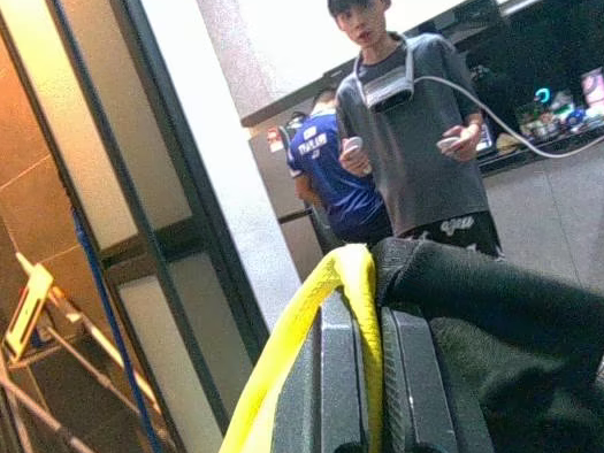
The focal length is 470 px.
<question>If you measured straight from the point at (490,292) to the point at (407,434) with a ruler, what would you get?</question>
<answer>4.0 cm.</answer>
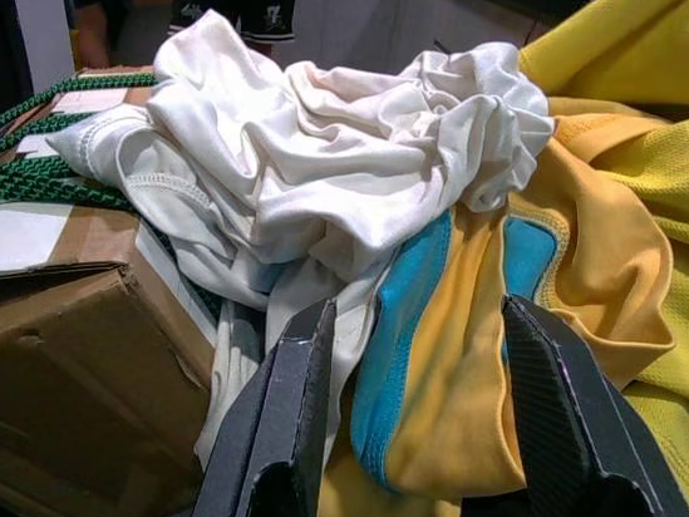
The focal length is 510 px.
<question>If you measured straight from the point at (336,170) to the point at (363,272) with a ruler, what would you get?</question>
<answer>3.9 cm.</answer>
